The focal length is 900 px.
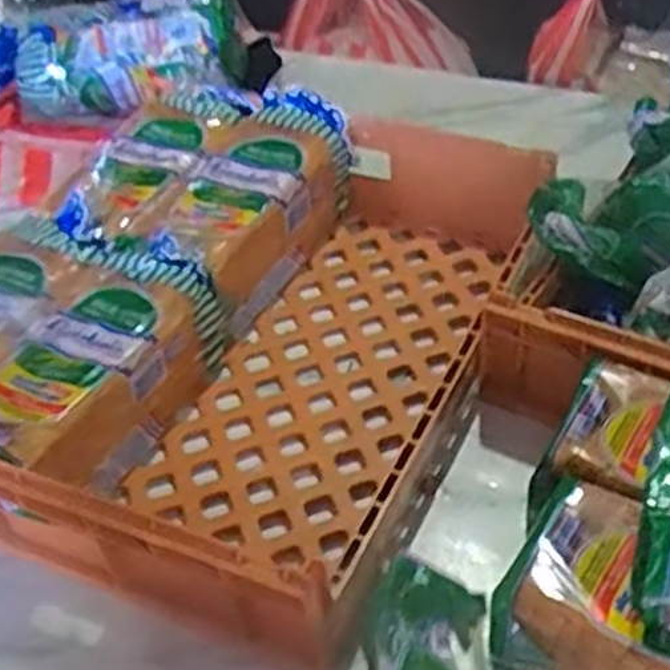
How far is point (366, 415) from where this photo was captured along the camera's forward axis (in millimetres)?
819

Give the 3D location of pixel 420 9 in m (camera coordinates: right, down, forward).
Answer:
(0.196, -0.728, 2.111)

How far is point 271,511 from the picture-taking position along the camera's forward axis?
0.75 m

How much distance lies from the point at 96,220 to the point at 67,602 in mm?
369

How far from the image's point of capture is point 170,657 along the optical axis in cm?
68.8

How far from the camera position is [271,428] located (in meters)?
0.82

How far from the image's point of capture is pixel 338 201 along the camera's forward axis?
3.391ft

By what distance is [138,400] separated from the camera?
0.79 metres

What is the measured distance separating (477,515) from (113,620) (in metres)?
0.30

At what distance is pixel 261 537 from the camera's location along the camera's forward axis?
2.425 ft

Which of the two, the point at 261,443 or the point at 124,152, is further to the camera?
the point at 124,152

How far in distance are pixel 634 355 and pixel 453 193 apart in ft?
1.23

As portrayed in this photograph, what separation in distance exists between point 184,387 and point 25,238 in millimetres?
211

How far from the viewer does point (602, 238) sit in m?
0.82

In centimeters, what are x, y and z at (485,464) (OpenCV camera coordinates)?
(13.3, 11.4, 78.1)

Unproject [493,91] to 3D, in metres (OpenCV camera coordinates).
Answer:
(0.223, -0.338, 1.290)

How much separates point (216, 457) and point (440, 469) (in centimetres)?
20.0

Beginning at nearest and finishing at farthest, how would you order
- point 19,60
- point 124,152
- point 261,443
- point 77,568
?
point 77,568, point 261,443, point 124,152, point 19,60

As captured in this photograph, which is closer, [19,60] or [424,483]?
[424,483]

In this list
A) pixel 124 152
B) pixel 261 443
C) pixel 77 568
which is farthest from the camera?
pixel 124 152

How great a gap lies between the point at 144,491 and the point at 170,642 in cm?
14.6

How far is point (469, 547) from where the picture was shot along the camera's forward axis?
2.335 feet

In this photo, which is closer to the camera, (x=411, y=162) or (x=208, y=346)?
(x=208, y=346)
